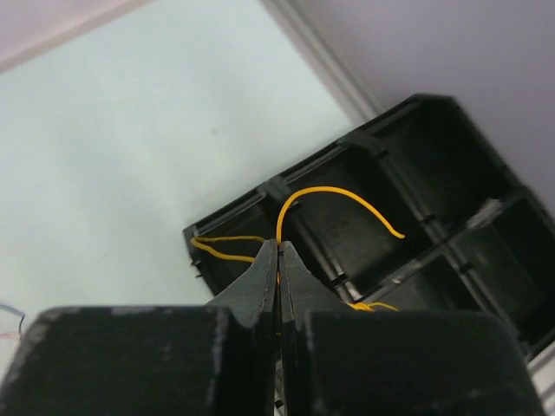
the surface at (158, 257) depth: 0.426 m.
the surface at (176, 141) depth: 0.460 m.
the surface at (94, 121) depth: 0.461 m.
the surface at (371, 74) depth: 0.516 m.
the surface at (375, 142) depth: 0.394 m.
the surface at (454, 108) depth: 0.405 m.
